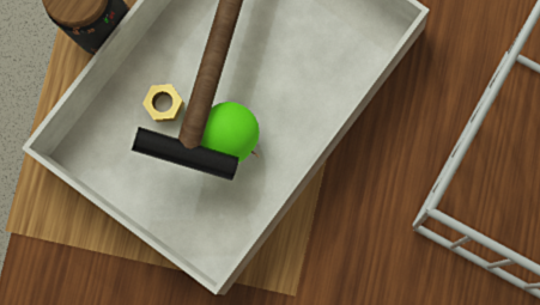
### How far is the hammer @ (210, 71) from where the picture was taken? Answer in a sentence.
Looking through the camera, the hammer @ (210, 71) is about 42.7in away.

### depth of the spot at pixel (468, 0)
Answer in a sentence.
Relative to the camera, the spot at pixel (468, 0) sits at a depth of 45.9in.

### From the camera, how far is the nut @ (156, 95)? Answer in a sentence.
The nut @ (156, 95) has a depth from the camera of 45.6in.

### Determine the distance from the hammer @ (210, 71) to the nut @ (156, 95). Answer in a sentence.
The Euclidean distance from the hammer @ (210, 71) to the nut @ (156, 95) measures 4.0in.

